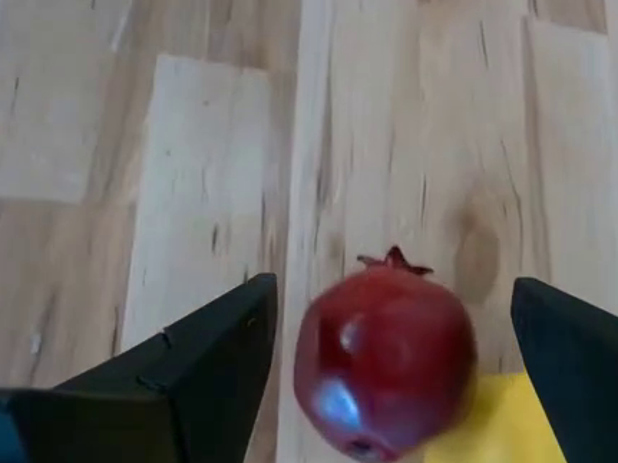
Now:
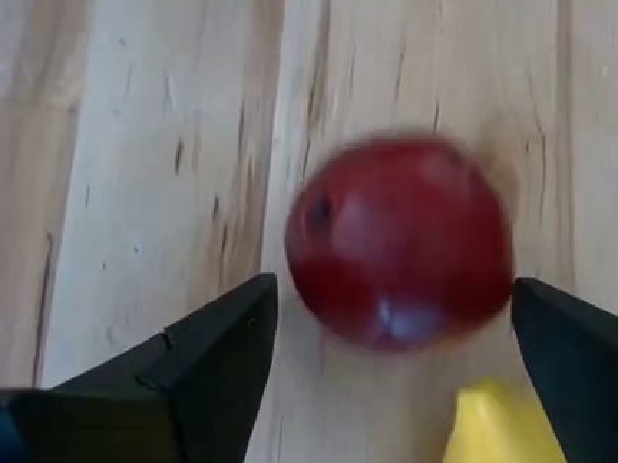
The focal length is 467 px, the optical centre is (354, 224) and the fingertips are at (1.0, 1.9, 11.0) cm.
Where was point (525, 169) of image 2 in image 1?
[504, 228]
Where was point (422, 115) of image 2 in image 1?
[412, 187]
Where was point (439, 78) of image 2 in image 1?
[425, 155]
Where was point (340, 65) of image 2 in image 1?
[342, 149]
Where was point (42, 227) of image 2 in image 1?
[110, 302]
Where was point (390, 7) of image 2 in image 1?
[381, 100]
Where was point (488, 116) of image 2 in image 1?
[468, 184]
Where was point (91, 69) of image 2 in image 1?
[145, 174]
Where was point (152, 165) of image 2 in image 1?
[194, 247]
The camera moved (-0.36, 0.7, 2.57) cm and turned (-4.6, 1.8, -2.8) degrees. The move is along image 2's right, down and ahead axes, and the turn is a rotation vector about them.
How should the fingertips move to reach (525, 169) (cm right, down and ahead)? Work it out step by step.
Match in image 1: (504, 228)
Lens distortion: small
With the camera's turn undone = (504, 228) rotated by (4.6, -1.8, 2.8) degrees = (489, 198)
Shift in x = 489 − 525 = -36 px
Pixels from centre = 489 − 354 = 135 px
Depth = (focal length × move right − pixels from centre × move ahead) / shift = (467 × (-0.36) − 135 × 2.57) / (-36) = (-168.12 − 346.95) / (-36) = -515.07 / (-36) = 14.3 cm
Right of the camera = (x − centre x) × depth / focal length = (525 − 354) × 14.3 / 467 = 5.2 cm
Down from the camera = (y − centre y) × depth / focal length = (169 − 224) × 14.3 / 467 = -1.7 cm
From the fingertips = (right, down, depth) − fingertips = (5.2, -1.7, 14.3) − (1.0, 1.9, 11.0) = (4.2, -3.6, 3.3) cm
If I closed now, would that point be between the fingertips? no
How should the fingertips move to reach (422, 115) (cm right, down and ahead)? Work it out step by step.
Match in image 1: (412, 187)
Lens distortion: small
With the camera's turn undone = (412, 187) rotated by (4.6, -1.8, 2.8) degrees = (400, 152)
Shift in y = 152 − 115 = 37 px
Pixels from centre = 152 − 224 = -72 px
Depth = (focal length × move down − pixels from centre × move ahead) / shift = (467 × 0.7 − (-72) × 2.57) / 37 = (326.9 − (-185.04)) / 37 = 511.94 / 37 = 13.8 cm
Right of the camera = (x − centre x) × depth / focal length = (422 − 354) × 13.8 / 467 = 2.0 cm
Down from the camera = (y − centre y) × depth / focal length = (115 − 224) × 13.8 / 467 = -3.2 cm
From the fingertips = (right, down, depth) − fingertips = (2.0, -3.2, 13.8) − (1.0, 1.9, 11.0) = (1.0, -5.1, 2.8) cm
If I closed now, would that point be between the fingertips? no
